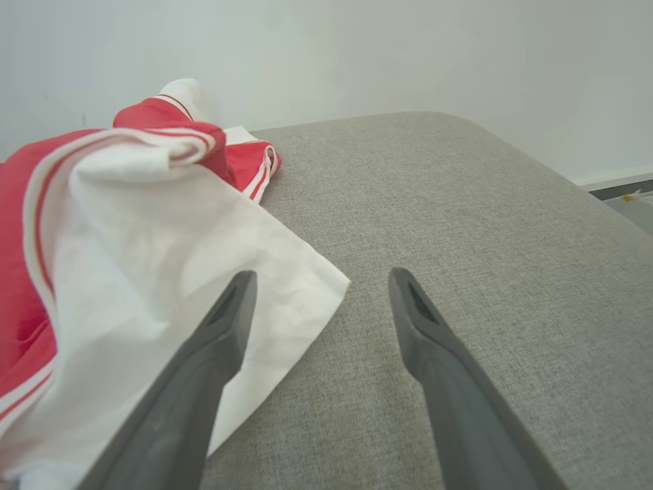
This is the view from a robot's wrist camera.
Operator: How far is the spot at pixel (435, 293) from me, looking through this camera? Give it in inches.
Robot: 6.8 inches
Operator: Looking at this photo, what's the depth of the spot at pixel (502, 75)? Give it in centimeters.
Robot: 57.3 centimeters
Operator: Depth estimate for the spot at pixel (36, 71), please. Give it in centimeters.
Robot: 44.0 centimeters
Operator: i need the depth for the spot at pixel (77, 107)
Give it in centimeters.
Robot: 47.3 centimeters
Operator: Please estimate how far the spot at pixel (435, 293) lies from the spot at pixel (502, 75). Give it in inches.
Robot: 22.2 inches
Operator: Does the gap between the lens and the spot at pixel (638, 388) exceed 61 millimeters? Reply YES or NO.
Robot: YES
